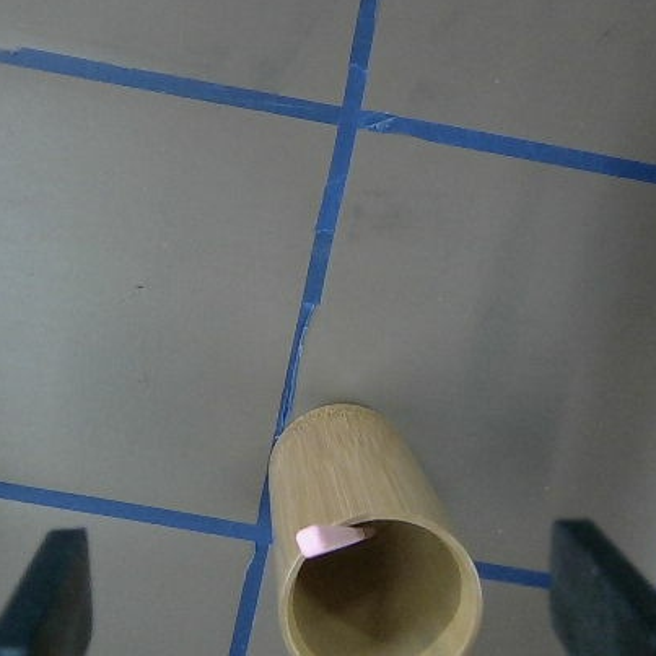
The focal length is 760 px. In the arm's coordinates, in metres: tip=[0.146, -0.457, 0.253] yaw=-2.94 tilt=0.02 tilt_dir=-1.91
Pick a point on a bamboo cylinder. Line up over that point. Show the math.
Bamboo cylinder: at (394, 594)
Spot straight below the gripper: (277, 327)
Gap right in the image ≈ 0.051 m
Gap up in the image ≈ -0.119 m
Image right, in the arm's axes = (cos(yaw), sin(yaw)) = (cos(-2.94), sin(-2.94)) = (-0.980, -0.200)
Image up, in the arm's axes = (-sin(yaw), cos(yaw)) = (0.200, -0.980)
Move = gap right · image right + gap up · image up = 0.051 · (-0.980, -0.200) + (-0.119) · (0.200, -0.980) = (-0.074, 0.106) m
Goal = tip + move = (0.146, -0.457) + (-0.074, 0.106) = (0.072, -0.351) m
Length of the move = √((-0.074)² + 0.106²) = 0.129 m
Lined up already (within 0.02 m)? 0.129 ≥ 0.02, so no
